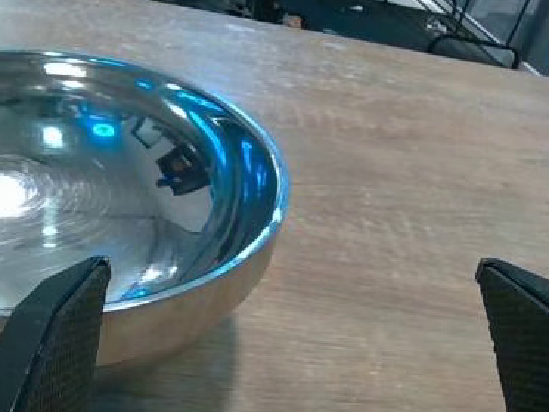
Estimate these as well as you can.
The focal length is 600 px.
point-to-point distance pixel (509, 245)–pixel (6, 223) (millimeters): 277
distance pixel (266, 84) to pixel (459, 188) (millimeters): 167
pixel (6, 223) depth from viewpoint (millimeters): 225
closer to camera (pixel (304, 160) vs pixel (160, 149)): pixel (160, 149)
